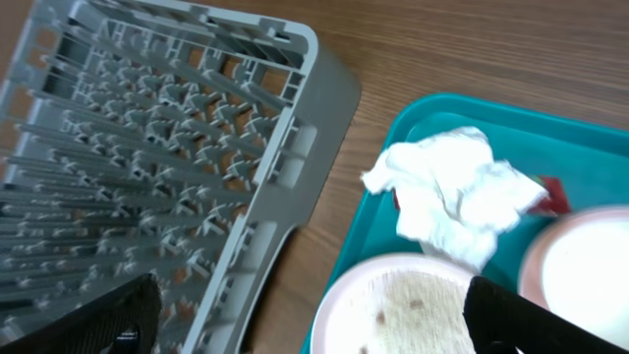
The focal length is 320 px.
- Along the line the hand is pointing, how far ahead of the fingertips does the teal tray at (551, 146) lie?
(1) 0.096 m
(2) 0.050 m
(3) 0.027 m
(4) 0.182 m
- 4
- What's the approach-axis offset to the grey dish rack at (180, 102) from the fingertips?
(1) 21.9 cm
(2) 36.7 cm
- 2
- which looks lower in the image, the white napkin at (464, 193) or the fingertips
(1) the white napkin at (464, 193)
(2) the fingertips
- 2
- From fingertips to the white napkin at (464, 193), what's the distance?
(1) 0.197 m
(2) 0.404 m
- 1
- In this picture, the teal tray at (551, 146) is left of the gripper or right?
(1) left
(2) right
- 2
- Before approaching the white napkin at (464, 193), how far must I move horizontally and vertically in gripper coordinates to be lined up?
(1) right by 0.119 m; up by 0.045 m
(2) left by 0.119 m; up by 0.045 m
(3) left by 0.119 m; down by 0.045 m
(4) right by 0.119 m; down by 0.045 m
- 4
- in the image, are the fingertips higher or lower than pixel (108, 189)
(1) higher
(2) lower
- 2
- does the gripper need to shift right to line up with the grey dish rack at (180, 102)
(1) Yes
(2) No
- 2
